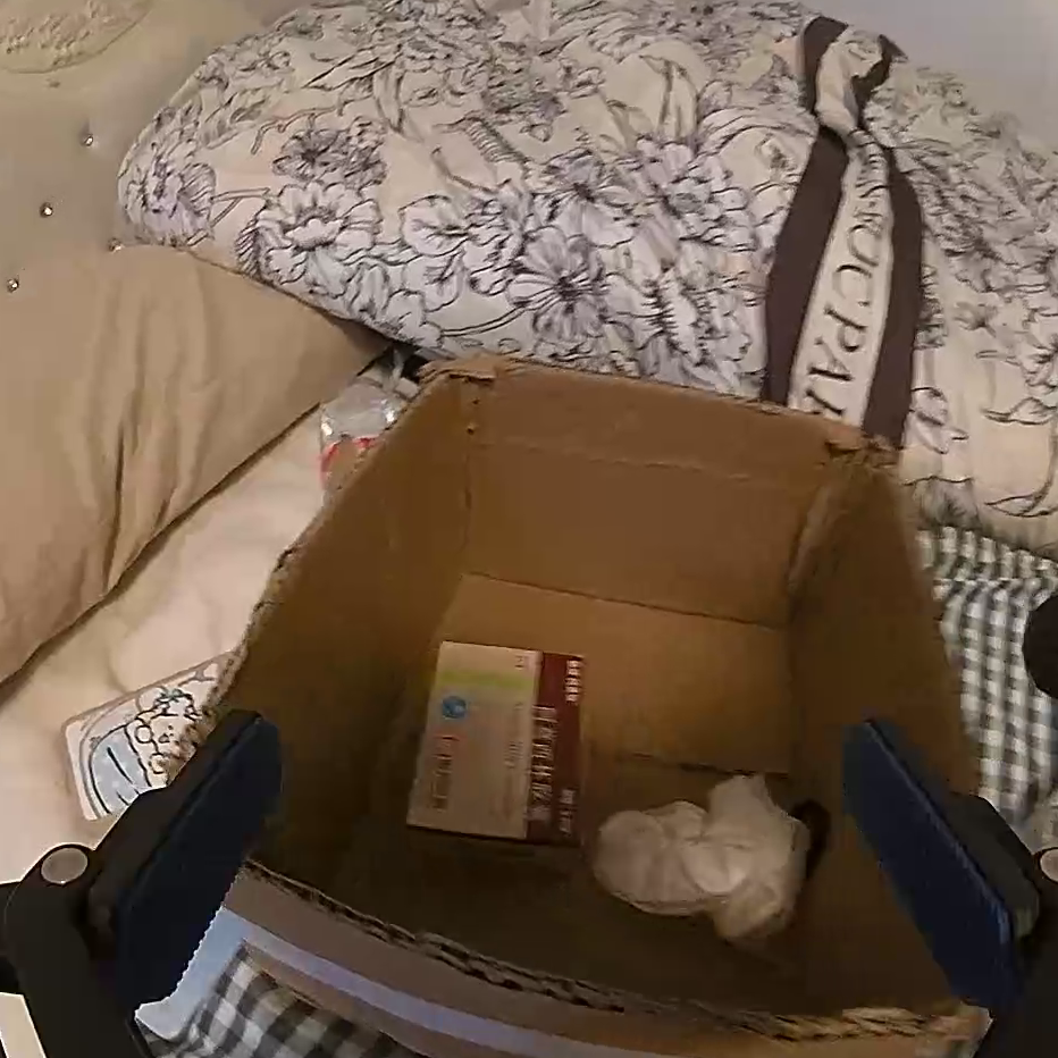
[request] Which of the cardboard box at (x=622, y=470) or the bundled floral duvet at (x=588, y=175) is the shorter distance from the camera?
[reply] cardboard box
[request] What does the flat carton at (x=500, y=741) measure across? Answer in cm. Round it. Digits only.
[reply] 7
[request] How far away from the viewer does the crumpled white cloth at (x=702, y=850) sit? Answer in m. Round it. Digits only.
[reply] 0.26
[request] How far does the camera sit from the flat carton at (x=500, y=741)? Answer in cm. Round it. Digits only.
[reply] 30
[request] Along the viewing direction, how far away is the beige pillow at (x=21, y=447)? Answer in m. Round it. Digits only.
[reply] 0.35
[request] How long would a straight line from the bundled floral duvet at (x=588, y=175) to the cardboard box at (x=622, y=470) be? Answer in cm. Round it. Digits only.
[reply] 27
